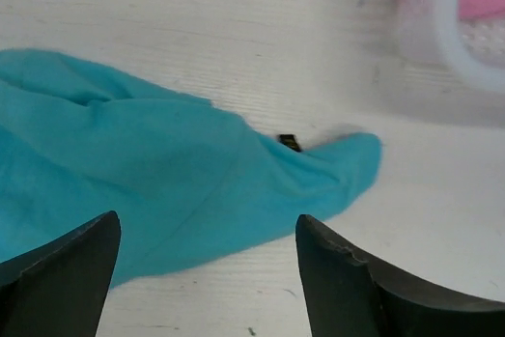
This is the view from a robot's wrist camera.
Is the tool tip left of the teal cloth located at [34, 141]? nope
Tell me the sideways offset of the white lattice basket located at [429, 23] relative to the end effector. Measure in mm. right by 119 mm
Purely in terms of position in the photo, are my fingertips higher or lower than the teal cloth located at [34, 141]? lower
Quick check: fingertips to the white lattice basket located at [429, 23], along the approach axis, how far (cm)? 11.7 cm
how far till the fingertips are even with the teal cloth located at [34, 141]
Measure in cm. 8.6 cm
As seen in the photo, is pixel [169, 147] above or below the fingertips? above
